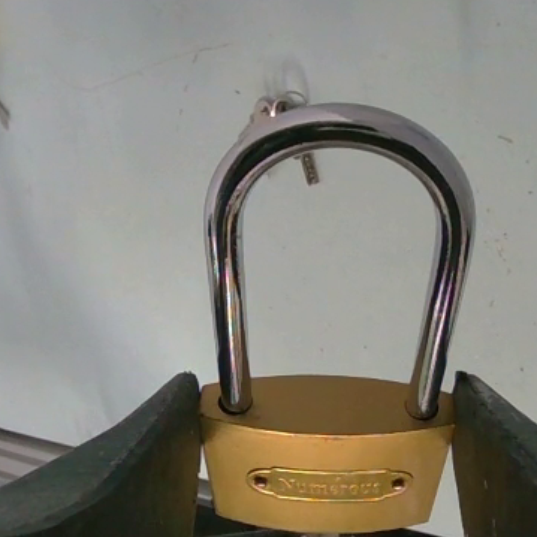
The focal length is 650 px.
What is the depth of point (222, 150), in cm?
39.5
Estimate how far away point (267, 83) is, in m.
0.36
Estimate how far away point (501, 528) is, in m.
0.10
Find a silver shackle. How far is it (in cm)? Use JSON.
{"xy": [316, 126], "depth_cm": 11.3}
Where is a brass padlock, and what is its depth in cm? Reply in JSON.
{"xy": [325, 443], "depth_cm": 13.8}
